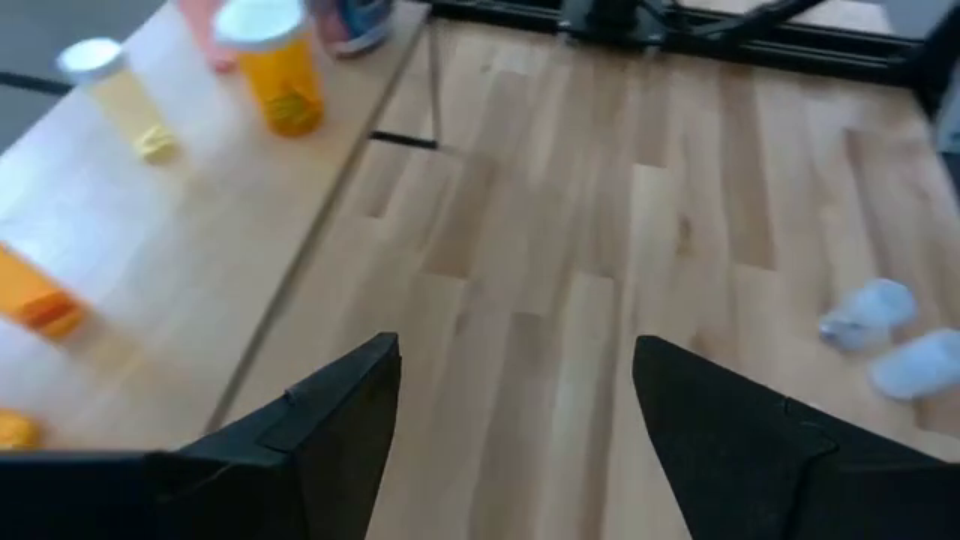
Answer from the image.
- The pink bottle at x=201, y=24 is fixed in place; which horizontal direction should the yellowish bottle at x=38, y=305 be shifted to reach it? Answer in JSON.
- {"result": "right"}
- To sit in the horizontal centre of the image, should the white cap at x=92, y=59 move right or left? Answer in JSON.
- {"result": "right"}
- Tell me whether the yellowish bottle at x=38, y=305 needs to go down or up in the image to reach the pink bottle at x=201, y=24. Answer in JSON.
- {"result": "up"}
- Using the yellowish bottle at x=38, y=305 as the origin, is the white cap at x=92, y=59 up or down along the image's vertical axis? Answer in JSON.
- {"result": "up"}
- Say the robot moves its gripper 10 centimeters forward in the direction it's pointing. Would the fingertips end up past where they'd be level with the white cap at x=92, y=59? Answer in JSON.
- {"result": false}
